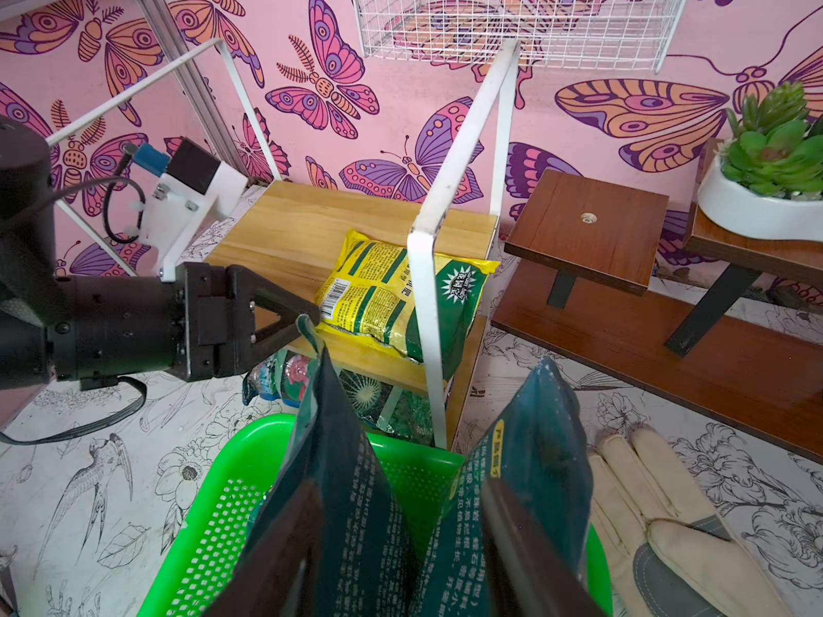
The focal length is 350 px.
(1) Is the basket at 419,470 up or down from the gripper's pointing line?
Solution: down
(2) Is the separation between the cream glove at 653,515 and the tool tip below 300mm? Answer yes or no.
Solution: no
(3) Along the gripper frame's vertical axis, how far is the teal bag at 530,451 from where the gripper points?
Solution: down 32mm
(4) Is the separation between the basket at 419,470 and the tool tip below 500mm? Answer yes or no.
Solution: yes
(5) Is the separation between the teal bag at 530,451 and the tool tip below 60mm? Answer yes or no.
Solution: no
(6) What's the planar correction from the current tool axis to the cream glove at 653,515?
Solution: right 259mm / down 259mm
